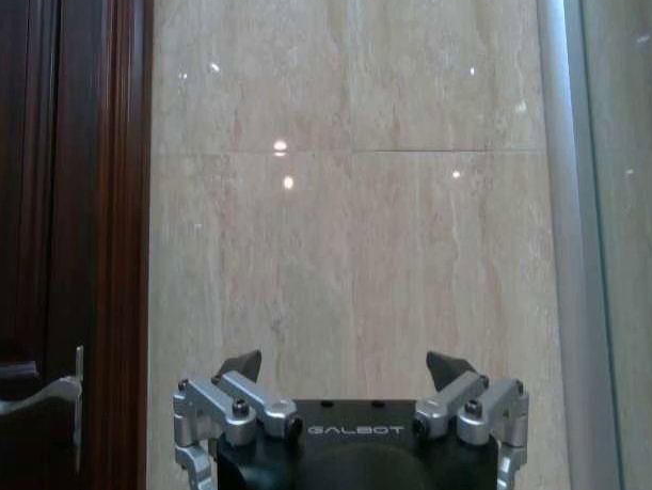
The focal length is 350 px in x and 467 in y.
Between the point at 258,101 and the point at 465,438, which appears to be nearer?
the point at 465,438

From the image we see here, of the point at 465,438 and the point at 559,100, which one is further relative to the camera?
the point at 559,100

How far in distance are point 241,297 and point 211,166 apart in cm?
10.8

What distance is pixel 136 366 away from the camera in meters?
0.336

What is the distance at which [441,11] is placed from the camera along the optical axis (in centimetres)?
38.5

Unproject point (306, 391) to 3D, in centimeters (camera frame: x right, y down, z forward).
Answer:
(-2.0, 11.1, 34.7)

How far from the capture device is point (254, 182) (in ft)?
1.189

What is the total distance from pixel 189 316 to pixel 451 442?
0.968 feet

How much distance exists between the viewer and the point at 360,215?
0.363 meters

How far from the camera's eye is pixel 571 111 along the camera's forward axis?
0.367m

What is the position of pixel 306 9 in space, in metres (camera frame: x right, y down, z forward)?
(-0.021, -0.195, 0.380)

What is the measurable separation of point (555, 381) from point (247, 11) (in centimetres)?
44.3

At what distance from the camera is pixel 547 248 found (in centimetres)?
36.6

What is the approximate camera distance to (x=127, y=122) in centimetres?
35.3

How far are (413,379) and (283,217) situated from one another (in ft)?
0.602

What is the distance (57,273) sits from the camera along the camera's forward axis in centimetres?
42.0

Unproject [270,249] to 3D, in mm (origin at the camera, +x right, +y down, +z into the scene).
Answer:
(-58, 3, 357)

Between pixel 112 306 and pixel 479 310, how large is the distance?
1.220 feet

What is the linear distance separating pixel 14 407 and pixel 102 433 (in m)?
0.159

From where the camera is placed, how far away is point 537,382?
0.353m
